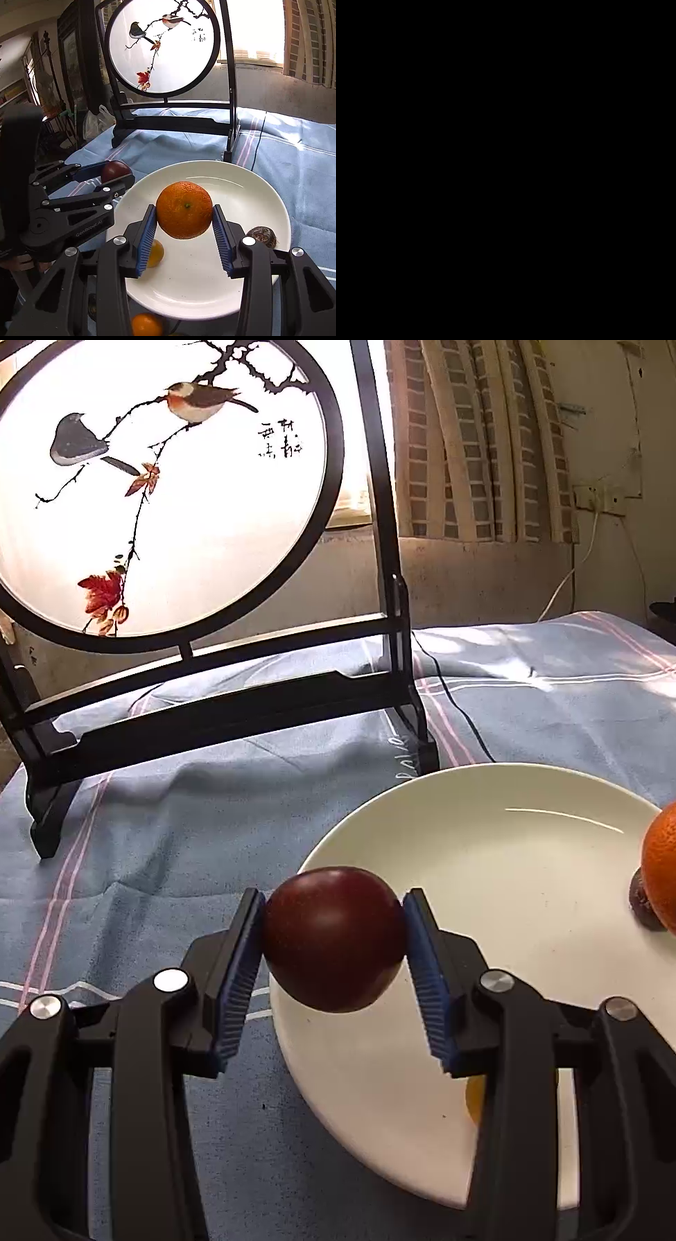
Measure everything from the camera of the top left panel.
Which is at a greater distance from the camera, the blue tablecloth seen at 321,188 or the orange seen at 184,209?

the blue tablecloth

would the orange seen at 184,209 be more than 60 mm across

no

Report the depth value at the brown shrivelled fruit seen at 263,236. Answer in millimetres.

182 mm

I want to know how far the small yellow fruit seen at 156,254 is from the camera. Answer in millimetres.

179 mm

